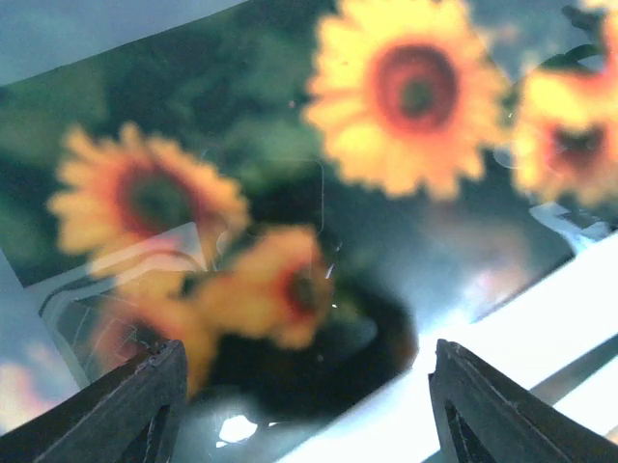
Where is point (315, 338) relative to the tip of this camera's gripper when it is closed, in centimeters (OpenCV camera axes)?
(0.2, -0.4, 0.7)

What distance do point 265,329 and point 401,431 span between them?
5.0 centimetres

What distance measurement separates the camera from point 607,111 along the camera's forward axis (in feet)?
0.35

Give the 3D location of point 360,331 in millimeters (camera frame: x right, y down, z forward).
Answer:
(15, 28, 104)

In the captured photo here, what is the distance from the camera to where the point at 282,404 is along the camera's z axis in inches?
4.07

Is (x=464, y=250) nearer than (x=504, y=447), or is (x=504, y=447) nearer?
(x=504, y=447)

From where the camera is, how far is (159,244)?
9.7 centimetres

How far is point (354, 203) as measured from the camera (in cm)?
10.1

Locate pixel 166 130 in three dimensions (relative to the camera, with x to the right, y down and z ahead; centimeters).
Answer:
(-3.5, -2.5, 9.5)

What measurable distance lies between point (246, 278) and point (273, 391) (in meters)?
0.03

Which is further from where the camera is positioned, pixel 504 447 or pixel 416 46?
pixel 416 46

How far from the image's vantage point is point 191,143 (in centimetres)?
9.6

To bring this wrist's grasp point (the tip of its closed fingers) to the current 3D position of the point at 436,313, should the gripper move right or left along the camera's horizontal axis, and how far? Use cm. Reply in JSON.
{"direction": "right", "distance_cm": 3.6}

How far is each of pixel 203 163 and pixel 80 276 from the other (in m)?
0.04

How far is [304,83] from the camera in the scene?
0.319ft

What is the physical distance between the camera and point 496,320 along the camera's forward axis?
0.11 meters

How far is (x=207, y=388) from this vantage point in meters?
0.10

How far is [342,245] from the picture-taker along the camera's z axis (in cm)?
10.2

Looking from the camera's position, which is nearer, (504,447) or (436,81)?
(504,447)

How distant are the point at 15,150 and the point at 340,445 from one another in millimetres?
115

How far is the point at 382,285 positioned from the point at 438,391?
0.097ft

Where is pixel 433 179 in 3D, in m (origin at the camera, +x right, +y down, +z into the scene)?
(0.035, -0.013, 0.103)

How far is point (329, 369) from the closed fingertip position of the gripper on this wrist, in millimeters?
12

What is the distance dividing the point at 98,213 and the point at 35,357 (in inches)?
1.60

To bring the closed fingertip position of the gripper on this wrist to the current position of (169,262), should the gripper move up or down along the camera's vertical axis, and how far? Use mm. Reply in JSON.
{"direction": "up", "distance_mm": 25}
